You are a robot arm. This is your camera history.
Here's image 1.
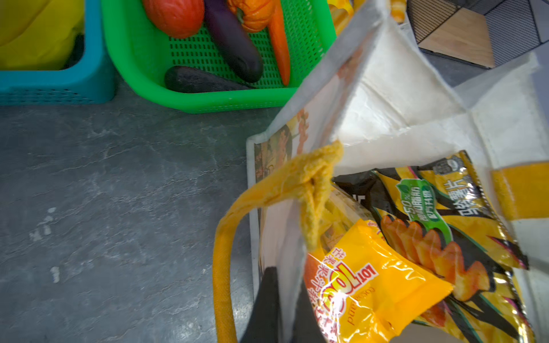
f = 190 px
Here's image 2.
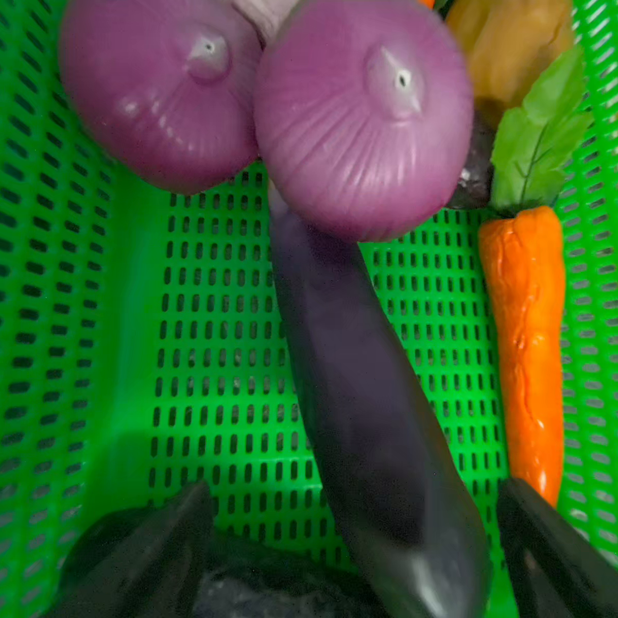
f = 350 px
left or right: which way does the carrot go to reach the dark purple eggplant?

Left.

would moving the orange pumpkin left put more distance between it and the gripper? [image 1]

Yes.

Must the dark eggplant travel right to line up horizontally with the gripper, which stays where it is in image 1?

Yes.

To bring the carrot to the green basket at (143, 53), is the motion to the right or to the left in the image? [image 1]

Left.

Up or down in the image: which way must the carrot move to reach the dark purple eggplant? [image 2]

Down.

